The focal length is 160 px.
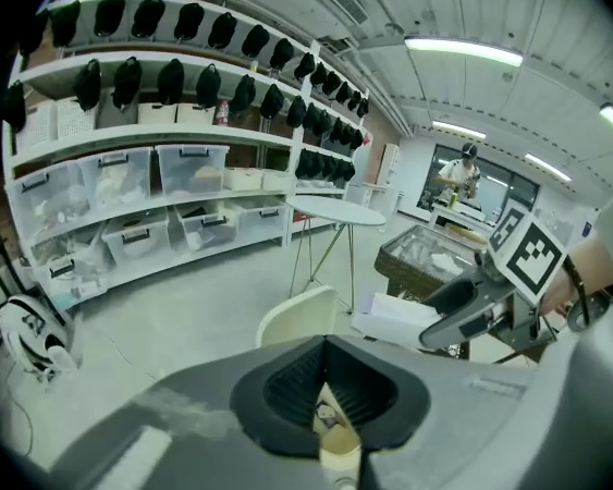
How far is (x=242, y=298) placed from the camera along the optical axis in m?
1.03

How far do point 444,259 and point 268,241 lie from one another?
1.65 m

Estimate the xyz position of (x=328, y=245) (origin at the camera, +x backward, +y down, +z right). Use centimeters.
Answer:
(-192.9, 0.6, 25.8)

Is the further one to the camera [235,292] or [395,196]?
[395,196]

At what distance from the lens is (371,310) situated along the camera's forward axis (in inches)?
7.56

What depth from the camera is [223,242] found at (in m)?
1.22

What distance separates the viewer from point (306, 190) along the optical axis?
1.68 meters

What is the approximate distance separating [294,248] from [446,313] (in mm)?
1588

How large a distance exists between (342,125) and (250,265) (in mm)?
1680

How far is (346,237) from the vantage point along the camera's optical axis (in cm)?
221.7

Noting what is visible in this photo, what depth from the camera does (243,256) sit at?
1475 millimetres

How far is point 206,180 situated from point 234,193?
229 millimetres

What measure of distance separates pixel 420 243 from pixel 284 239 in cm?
131.6

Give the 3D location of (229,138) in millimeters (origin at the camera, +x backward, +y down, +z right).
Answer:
(-1331, -985, -724)

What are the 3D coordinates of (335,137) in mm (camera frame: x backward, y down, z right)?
(-1579, -1153, 296)

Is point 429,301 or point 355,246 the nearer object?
point 429,301

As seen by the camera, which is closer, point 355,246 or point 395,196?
point 355,246

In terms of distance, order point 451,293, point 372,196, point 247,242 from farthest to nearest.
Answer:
point 372,196, point 247,242, point 451,293

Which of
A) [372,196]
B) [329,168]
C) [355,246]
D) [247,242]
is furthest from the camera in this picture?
[372,196]

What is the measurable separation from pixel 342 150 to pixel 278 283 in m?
1.94

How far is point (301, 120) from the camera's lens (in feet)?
3.86

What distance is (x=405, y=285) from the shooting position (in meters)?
0.39

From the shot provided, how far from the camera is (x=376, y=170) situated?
393.4 cm
